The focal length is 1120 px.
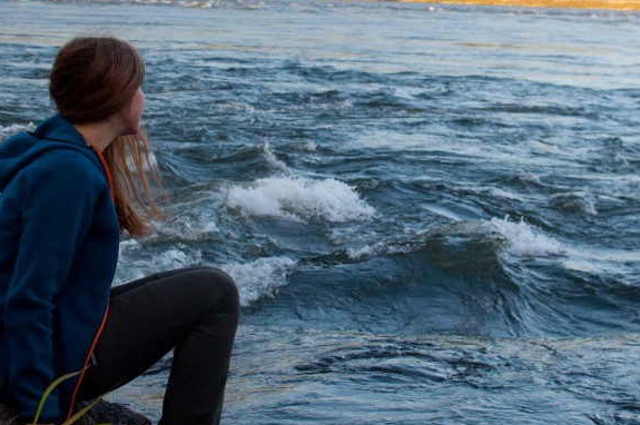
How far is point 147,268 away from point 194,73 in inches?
627

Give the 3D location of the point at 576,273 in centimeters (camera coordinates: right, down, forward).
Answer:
(198, 47, 874)

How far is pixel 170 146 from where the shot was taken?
14190mm

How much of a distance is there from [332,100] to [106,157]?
1633cm

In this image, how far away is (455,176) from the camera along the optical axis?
13.0 metres

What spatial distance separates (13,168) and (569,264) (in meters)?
6.36

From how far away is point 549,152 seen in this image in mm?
15252

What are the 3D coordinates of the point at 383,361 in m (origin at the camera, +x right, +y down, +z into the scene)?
(0.35, 0.83, 6.32)

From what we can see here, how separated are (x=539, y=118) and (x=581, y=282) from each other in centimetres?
1100

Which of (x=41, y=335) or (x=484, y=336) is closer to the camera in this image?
(x=41, y=335)

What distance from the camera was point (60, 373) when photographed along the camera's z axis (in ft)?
11.3

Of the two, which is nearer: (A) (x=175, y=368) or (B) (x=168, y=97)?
(A) (x=175, y=368)

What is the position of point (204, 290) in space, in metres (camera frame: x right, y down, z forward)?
(-0.38, 0.26, 3.68)

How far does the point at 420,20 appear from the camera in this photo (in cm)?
6277

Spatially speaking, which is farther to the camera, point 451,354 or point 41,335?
point 451,354

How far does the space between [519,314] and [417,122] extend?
10.1 metres

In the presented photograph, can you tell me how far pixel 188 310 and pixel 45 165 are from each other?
69 centimetres

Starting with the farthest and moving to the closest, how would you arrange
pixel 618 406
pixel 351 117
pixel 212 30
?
pixel 212 30 → pixel 351 117 → pixel 618 406

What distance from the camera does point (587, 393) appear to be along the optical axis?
592 centimetres

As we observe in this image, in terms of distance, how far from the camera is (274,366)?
6156 millimetres

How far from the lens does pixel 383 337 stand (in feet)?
22.8

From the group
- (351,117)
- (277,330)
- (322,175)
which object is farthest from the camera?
(351,117)

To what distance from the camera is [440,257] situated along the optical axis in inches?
348
